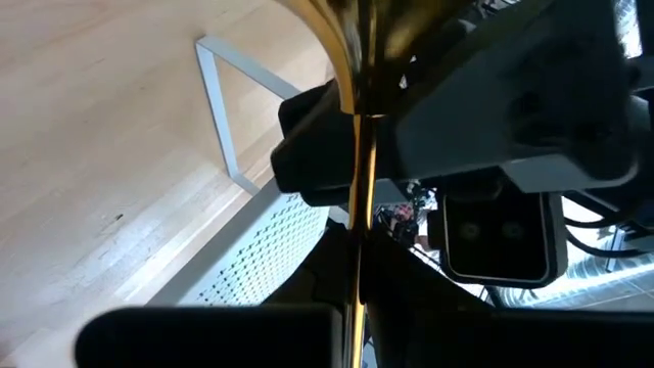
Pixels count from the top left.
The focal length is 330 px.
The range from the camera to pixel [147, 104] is 0.275 meters.
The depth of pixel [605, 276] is 2.741 meters.
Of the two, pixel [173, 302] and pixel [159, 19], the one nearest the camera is pixel [173, 302].
